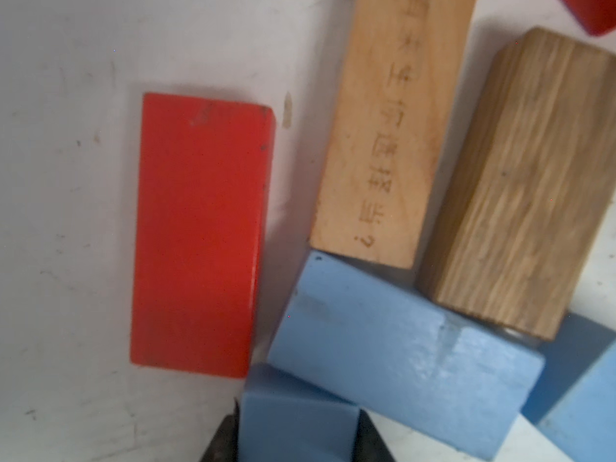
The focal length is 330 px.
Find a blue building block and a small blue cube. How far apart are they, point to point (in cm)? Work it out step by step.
Blue building block: at (367, 340), depth ≈ 7.6 cm
Small blue cube: at (299, 424), depth ≈ 7.8 cm
Gap across the image ≈ 2.5 cm
Depth gap = 7.8 − 7.6 = 0.2 cm
Total distance = √(gap across the image² + depth gap²) = √(2.5² + 0.2²) = 2.5 cm
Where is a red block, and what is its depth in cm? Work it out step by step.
Position in the image: (207, 142)
Opposite edges: (183, 370), (210, 100)
Span in pixels = √((210 − 183)² + (370 − 100)²) = 271 px
Physical span ≈ 5.8 cm
Depth = focal length × physical span / span in pixels = 330 × 5.8 / 271 = 7.1 cm
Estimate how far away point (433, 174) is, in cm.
7.1
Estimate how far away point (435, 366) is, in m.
0.076
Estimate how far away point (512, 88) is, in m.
0.067
